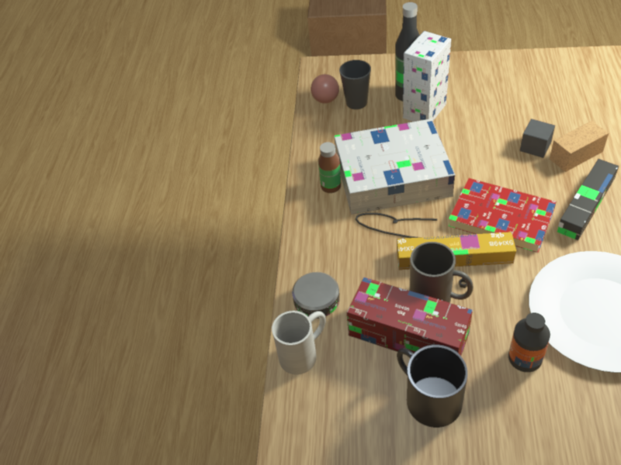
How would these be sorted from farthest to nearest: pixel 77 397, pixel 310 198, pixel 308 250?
pixel 77 397, pixel 310 198, pixel 308 250

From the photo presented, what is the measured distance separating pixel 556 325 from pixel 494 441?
0.794ft

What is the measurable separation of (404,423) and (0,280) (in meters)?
1.86

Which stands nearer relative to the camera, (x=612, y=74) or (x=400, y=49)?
(x=400, y=49)

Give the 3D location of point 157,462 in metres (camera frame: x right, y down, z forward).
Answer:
(-0.434, 0.655, 2.044)

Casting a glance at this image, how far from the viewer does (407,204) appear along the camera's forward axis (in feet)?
4.75

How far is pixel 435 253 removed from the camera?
49.59 inches

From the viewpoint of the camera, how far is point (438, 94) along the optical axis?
1.57 meters

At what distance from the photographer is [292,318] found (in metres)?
1.20

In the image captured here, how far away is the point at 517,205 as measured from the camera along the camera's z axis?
1396 millimetres

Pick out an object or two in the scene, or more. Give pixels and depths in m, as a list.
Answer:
- bottle (529, 342): 1.129 m
- cup (355, 83): 1.586 m
- mug (435, 264): 1.282 m

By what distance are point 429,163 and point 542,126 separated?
26.6cm

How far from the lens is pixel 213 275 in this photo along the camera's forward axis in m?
2.46

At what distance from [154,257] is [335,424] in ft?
4.98

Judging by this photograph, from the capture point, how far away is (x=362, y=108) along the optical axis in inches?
65.18

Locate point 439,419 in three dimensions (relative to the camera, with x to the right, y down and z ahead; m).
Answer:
(0.201, 0.292, 1.118)

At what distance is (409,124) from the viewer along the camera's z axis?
1512 mm

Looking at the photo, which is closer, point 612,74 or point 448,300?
point 448,300
